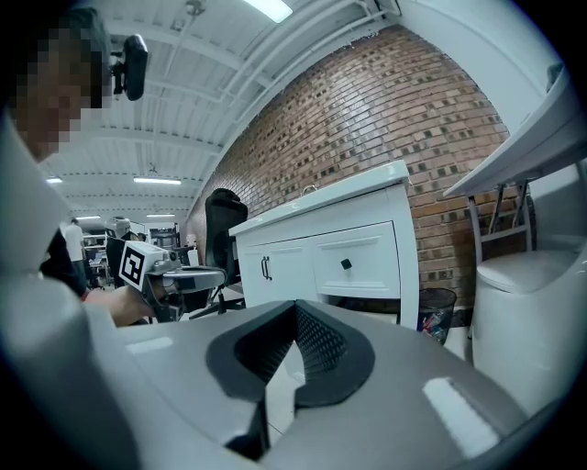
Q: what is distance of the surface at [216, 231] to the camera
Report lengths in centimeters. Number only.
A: 98.6
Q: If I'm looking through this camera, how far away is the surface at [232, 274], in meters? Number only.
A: 1.031
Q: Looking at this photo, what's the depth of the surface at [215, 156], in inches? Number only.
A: 105.4
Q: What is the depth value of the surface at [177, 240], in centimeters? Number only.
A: 351.3
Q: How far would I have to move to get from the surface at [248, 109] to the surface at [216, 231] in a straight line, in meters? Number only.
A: 1.910
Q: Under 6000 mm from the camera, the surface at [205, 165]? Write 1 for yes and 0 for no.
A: 1
